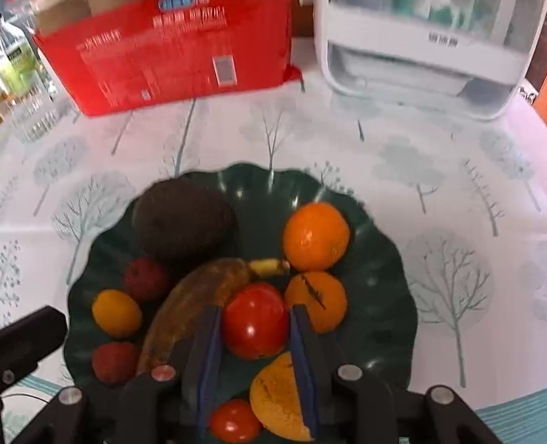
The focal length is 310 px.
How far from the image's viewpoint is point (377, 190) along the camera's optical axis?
26.2 cm

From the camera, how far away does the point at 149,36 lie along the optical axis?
258 mm

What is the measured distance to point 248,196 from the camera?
0.243 metres

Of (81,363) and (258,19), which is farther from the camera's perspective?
(258,19)

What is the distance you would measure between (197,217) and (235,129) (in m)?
0.151

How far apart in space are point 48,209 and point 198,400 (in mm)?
305

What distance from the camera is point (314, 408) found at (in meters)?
0.070

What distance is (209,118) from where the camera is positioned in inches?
12.82

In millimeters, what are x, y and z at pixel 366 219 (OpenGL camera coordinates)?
(67, 2, -217)

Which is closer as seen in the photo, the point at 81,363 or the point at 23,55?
the point at 81,363

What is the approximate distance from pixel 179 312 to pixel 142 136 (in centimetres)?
23.1

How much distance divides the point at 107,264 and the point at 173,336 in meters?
0.093

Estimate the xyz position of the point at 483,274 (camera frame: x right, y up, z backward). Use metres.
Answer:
(0.176, -0.042, -0.213)

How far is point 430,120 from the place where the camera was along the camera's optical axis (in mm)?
314

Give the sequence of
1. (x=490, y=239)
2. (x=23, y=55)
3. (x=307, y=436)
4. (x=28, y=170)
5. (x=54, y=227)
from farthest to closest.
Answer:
(x=23, y=55) → (x=28, y=170) → (x=54, y=227) → (x=490, y=239) → (x=307, y=436)

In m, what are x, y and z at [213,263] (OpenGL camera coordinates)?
(-0.038, -0.026, -0.194)

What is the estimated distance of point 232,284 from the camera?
0.614 ft

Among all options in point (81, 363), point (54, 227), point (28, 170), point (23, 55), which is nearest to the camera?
point (81, 363)

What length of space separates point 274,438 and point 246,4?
35.2 centimetres

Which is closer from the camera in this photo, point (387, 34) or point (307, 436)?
point (307, 436)

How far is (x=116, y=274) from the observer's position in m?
0.212

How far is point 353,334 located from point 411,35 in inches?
10.55

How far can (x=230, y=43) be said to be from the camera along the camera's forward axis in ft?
0.929
